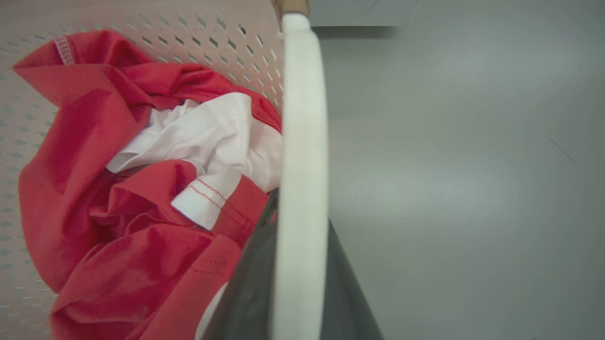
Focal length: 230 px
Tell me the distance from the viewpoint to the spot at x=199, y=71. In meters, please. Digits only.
0.171
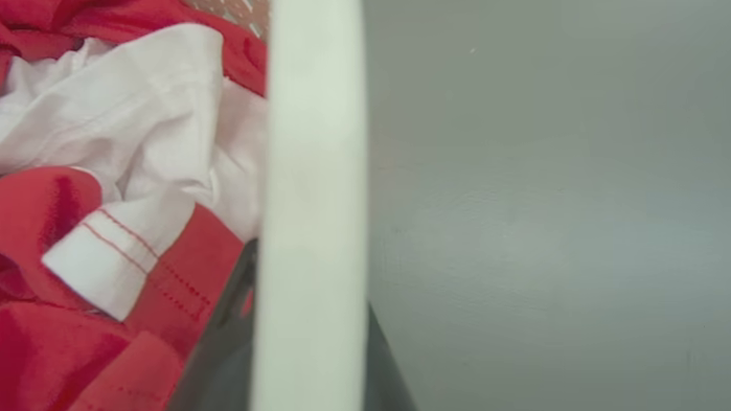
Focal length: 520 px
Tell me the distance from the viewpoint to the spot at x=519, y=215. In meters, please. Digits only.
0.354
